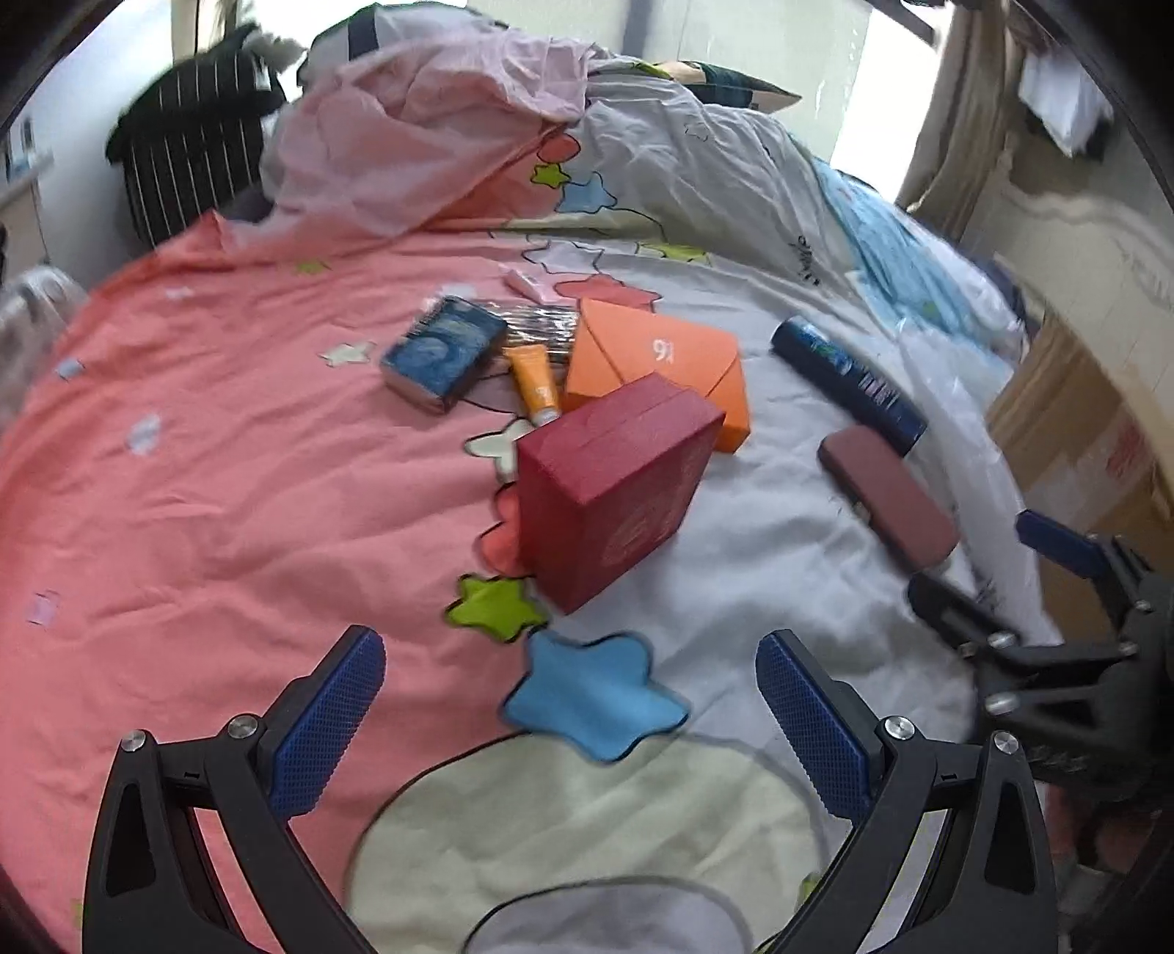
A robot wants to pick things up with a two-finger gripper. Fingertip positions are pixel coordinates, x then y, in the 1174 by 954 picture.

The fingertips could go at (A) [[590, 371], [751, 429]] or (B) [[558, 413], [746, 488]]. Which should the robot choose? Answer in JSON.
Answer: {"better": "B", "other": "misses"}

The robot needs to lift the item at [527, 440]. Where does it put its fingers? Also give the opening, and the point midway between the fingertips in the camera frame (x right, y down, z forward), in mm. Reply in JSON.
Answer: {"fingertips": [[495, 506], [712, 462]], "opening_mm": 89, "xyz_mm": [16, -8, 164]}

